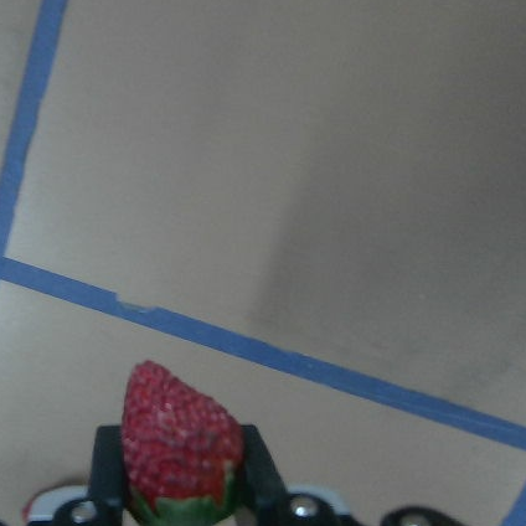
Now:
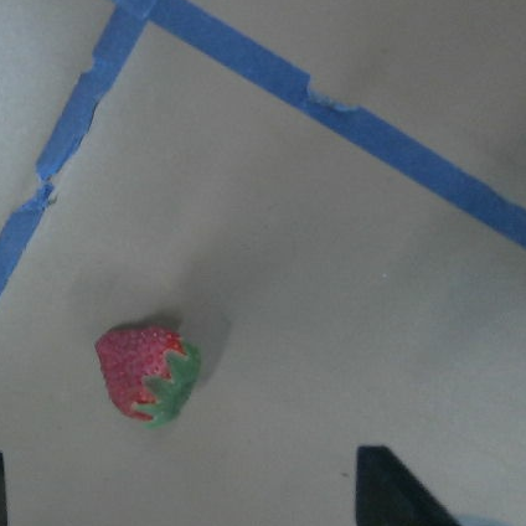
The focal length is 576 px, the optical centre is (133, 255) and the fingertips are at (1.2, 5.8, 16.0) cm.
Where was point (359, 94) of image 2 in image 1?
[153, 299]
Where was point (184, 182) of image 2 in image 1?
[54, 379]
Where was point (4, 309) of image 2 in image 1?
out of view
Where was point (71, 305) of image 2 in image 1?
out of view
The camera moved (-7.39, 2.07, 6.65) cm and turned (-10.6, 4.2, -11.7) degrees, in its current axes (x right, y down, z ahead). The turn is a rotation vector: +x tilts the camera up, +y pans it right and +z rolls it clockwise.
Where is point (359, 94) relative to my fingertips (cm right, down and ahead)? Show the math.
Match in image 1: (153, 299)
Lens distortion: small
Without the rotation = (153, 299) rotated by (10.6, -4.2, 11.7) degrees = (112, 192)
Shift in x = 112 - 359 = -247 px
Pixels from centre = 112 - 133 = -21 px
Depth = (focal length * move right - pixels from centre * move ahead) / shift = (576 * (-7.39) - (-21) * 6.65) / (-247) = (-4256.64 - (-139.65)) / (-247) = -4116.99 / (-247) = 16.7 cm
Right of the camera = (x - centre x) * depth / focal length = (359 - 133) * 16.7 / 576 = 6.6 cm
Down from the camera = (y - centre y) * depth / focal length = (94 - 255) * 16.7 / 576 = -4.7 cm
Offset = (right, down, depth) - fingertips = (6.6, -4.7, 16.7) - (1.2, 5.8, 16.0) = (5.4, -10.5, 0.7) cm
Between the fingers? no
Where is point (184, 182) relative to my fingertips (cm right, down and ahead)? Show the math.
Match in image 1: (54, 379)
Lens distortion: small
Without the rotation = (54, 379) rotated by (10.6, -4.2, 11.7) degrees = (0, 250)
Shift in x = 0 - 184 = -184 px
Pixels from centre = 0 - 133 = -133 px
Depth = (focal length * move right - pixels from centre * move ahead) / shift = (576 * (-7.39) - (-133) * 6.65) / (-184) = (-4256.64 - (-884.45)) / (-184) = -3372.19 / (-184) = 18.3 cm
Right of the camera = (x - centre x) * depth / focal length = (184 - 133) * 18.3 / 576 = 1.6 cm
Down from the camera = (y - centre y) * depth / focal length = (182 - 255) * 18.3 / 576 = -2.3 cm
Offset = (right, down, depth) - fingertips = (1.6, -2.3, 18.3) - (1.2, 5.8, 16.0) = (0.4, -8.1, 2.3) cm
Between the fingers? no
